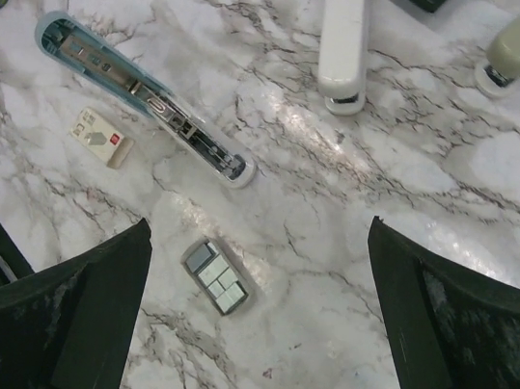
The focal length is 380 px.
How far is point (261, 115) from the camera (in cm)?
30.6
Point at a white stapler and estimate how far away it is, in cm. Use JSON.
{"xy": [342, 35], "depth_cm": 24.7}
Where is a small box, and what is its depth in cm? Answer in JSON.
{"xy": [101, 137], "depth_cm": 32.7}
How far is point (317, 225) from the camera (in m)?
0.282
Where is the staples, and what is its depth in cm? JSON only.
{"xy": [216, 277], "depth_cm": 29.2}
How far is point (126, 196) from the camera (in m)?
0.331
